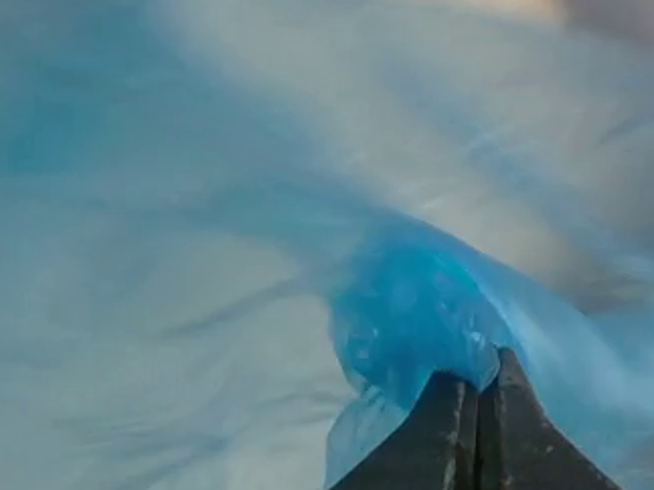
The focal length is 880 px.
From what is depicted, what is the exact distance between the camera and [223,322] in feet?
1.49

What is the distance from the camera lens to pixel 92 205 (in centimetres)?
45.3

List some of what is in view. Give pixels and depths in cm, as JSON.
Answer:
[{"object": "bag", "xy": [114, 217], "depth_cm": 45.5}]

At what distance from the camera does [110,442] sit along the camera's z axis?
432 millimetres

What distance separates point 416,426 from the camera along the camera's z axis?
10.3 centimetres

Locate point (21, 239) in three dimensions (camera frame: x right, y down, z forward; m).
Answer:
(-0.138, -0.002, 0.432)

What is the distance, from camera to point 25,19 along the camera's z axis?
0.45m

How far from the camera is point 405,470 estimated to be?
88 millimetres

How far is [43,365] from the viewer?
0.42 m

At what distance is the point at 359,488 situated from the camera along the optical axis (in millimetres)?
85
